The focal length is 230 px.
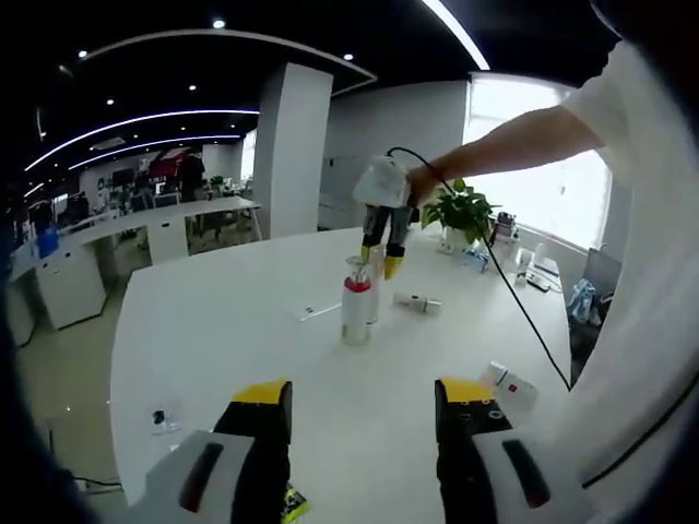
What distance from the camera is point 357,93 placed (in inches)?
107.62

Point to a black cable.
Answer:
[524, 317]

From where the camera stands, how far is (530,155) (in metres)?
0.223

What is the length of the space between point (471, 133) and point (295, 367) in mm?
2731

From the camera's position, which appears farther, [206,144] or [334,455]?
[206,144]

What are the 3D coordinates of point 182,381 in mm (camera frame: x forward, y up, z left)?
(267, -172, 294)

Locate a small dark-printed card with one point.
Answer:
[161,418]

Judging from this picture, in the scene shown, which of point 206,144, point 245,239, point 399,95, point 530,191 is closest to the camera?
point 530,191

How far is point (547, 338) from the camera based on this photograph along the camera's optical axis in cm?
46.4

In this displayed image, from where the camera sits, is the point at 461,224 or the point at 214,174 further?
the point at 214,174

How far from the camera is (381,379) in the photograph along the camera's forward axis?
35.4 centimetres

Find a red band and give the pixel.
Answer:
(357, 286)

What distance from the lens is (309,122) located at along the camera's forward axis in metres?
2.282

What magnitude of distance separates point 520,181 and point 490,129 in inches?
26.11

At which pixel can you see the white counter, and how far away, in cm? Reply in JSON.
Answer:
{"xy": [208, 328], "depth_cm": 40.2}

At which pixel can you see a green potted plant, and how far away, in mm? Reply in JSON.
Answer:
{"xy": [463, 213], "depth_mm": 950}

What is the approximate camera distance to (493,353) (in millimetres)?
423

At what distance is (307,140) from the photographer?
2382 millimetres

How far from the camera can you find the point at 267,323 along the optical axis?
0.450 meters

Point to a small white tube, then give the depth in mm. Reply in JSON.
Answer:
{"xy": [417, 301], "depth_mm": 553}

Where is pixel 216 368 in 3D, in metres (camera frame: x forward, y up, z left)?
(0.316, -0.156, 0.245)

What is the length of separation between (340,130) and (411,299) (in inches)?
139.08

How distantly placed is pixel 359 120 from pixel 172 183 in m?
3.367
